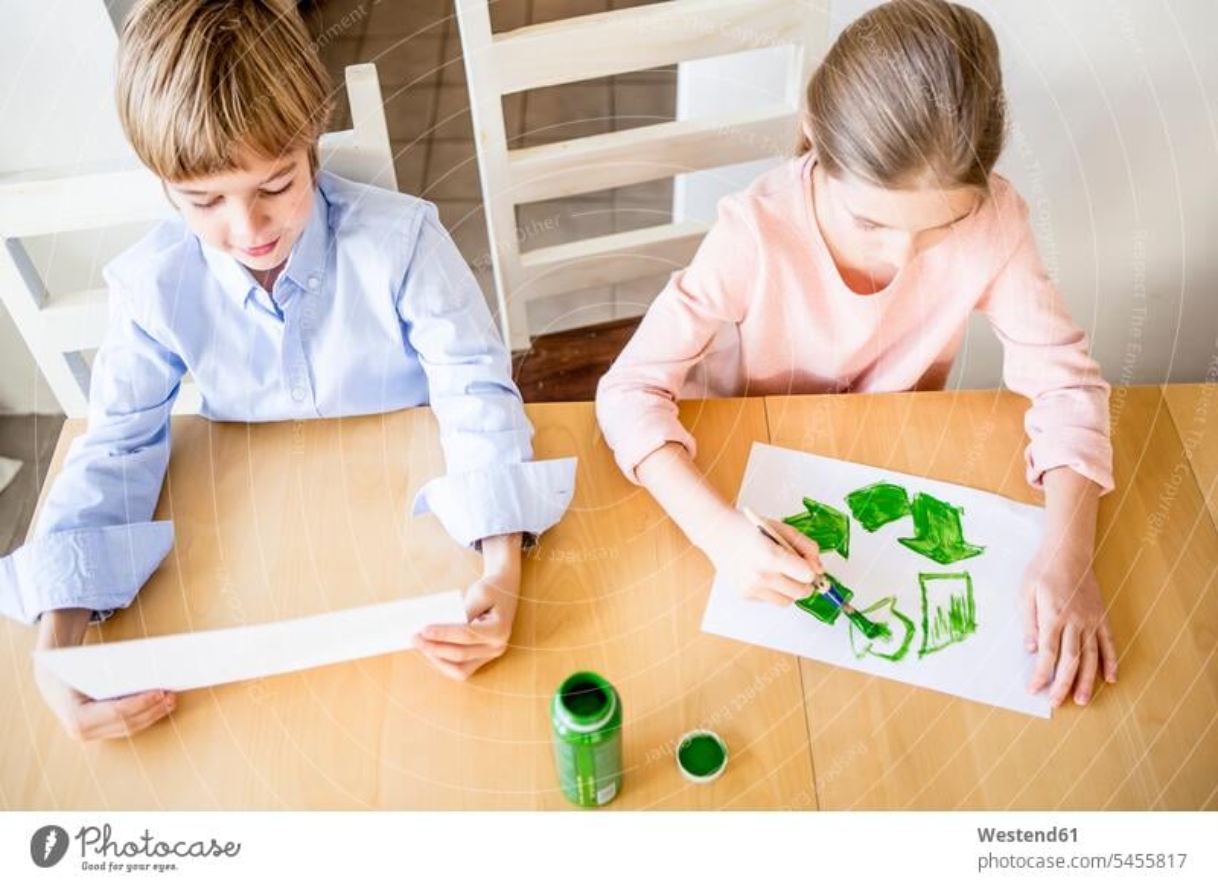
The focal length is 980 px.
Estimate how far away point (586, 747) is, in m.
0.593
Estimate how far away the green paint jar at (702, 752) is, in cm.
67.9
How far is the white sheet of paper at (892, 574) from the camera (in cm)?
76.6
